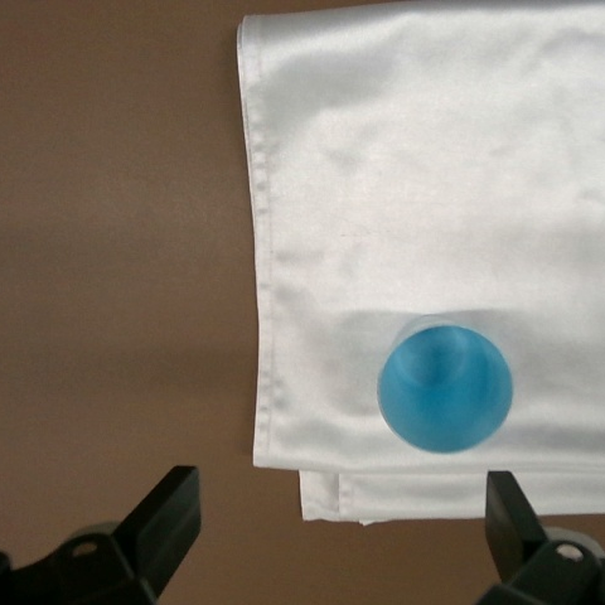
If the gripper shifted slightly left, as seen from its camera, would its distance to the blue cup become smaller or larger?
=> larger
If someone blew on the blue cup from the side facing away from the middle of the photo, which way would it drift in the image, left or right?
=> left
